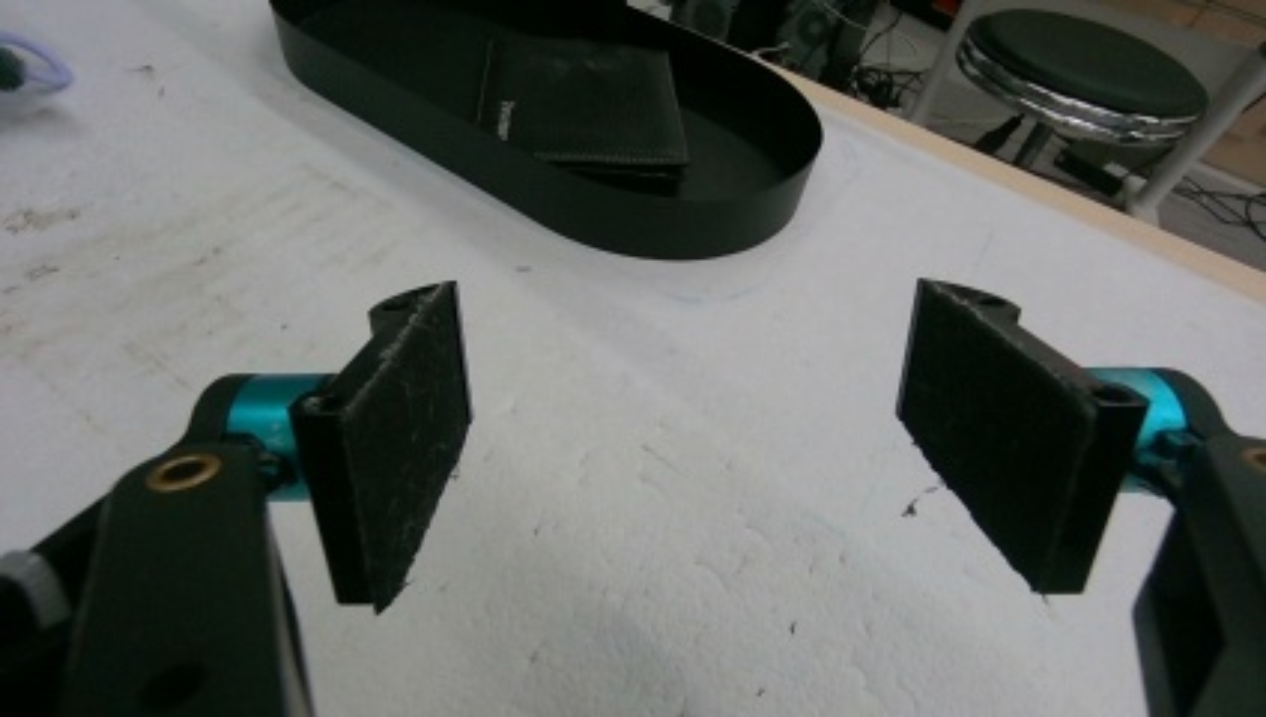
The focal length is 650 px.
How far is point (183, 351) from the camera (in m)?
0.200
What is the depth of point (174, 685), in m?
0.046
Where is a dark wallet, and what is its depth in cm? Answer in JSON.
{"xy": [583, 103], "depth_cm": 30.7}
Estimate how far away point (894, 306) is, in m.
0.264
